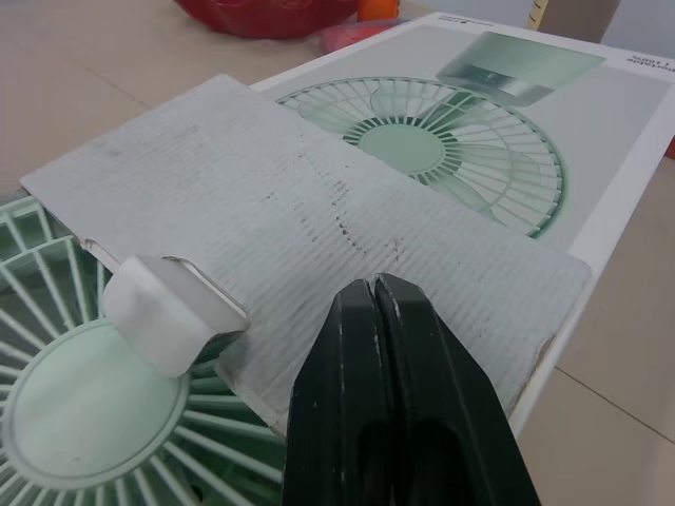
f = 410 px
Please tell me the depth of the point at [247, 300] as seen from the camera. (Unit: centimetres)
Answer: 10.2 cm or so.
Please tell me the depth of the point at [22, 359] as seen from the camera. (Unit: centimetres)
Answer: 10.0 cm or so.
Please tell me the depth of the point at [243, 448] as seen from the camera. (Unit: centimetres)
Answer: 8.8 cm or so.
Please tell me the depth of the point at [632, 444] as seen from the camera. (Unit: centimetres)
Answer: 16.3 cm or so.
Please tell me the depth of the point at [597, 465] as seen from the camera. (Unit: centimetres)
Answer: 15.6 cm or so.
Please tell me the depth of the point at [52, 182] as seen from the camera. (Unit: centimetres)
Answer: 12.6 cm or so.
